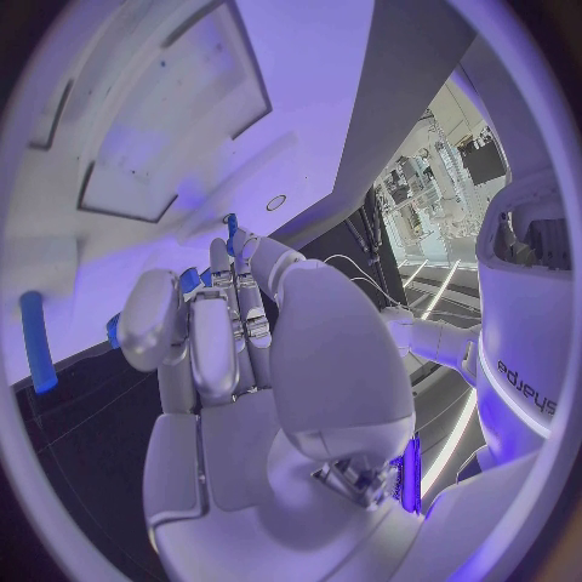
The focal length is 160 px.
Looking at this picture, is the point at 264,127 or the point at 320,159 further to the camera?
the point at 320,159

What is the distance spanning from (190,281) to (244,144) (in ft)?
0.442

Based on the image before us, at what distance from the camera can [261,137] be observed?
7.8cm

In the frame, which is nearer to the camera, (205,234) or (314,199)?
(205,234)

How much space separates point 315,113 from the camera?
80 millimetres

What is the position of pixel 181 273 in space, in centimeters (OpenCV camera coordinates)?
(-11.6, -1.5, 16.2)

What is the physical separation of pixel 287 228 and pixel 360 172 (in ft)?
0.497

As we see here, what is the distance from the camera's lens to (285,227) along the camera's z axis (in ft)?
0.923

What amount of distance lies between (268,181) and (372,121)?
113 millimetres

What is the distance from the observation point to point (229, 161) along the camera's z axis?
79mm

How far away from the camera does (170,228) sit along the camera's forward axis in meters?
0.096

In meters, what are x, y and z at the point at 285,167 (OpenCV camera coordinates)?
(0.000, -0.081, 0.120)

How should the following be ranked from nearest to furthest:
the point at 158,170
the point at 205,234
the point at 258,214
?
the point at 158,170
the point at 205,234
the point at 258,214

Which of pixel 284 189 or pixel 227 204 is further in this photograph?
pixel 284 189

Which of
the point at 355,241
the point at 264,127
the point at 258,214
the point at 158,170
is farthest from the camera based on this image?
the point at 355,241

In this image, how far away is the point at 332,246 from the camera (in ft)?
2.203

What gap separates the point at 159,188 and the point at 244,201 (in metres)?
0.084

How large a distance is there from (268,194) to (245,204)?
0.080 ft

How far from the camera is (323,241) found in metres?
0.672

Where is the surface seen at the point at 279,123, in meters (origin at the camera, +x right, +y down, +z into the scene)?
(-0.003, -0.078, 0.076)

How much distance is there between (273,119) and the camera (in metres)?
0.071

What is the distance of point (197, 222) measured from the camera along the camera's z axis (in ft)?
0.363

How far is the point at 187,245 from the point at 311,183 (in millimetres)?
143
